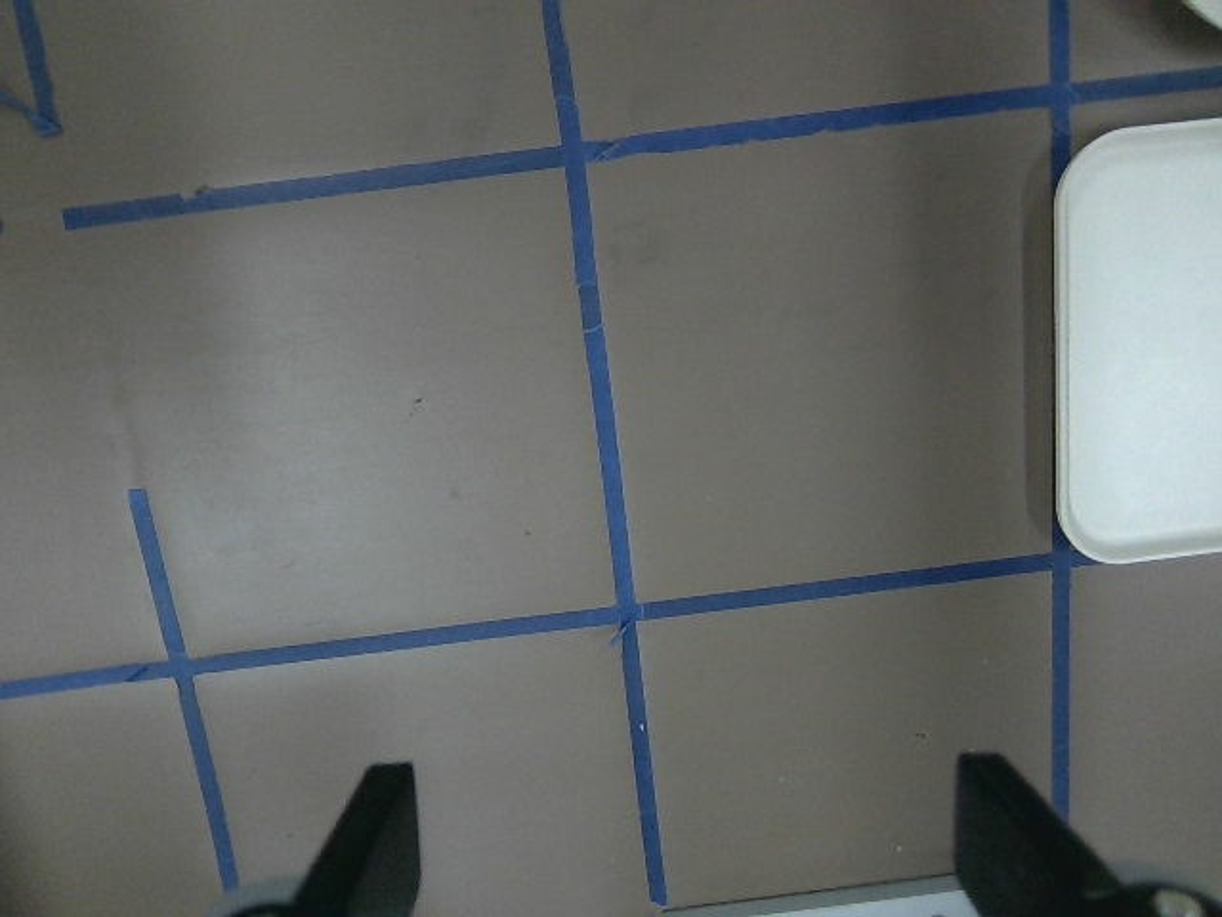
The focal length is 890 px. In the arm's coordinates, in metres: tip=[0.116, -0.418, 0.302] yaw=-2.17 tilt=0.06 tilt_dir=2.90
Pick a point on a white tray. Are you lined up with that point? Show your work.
White tray: pixel (1138, 195)
Going straight down, the gripper lands at: (627, 472)
Gap right in the picture ≈ 0.258 m
Gap up in the picture ≈ 0.134 m
Picture right, in the arm's axes = (cos(yaw), sin(yaw)) = (cos(-2.17), sin(-2.17)) = (-0.564, -0.826)
Picture up, in the arm's axes = (-sin(yaw), cos(yaw)) = (0.826, -0.564)
Move = gap right · picture right + gap up · picture up = 0.258 · (-0.564, -0.826) + 0.134 · (0.826, -0.564) = (-0.035, -0.289) m
New position = tip + move = (0.116, -0.418) + (-0.035, -0.289) = (0.081, -0.707) m
Distance to move = √((-0.035)² + (-0.289)²) = 0.291 m
Lined up (within 0.02 m)? 0.291 ≥ 0.02, so no
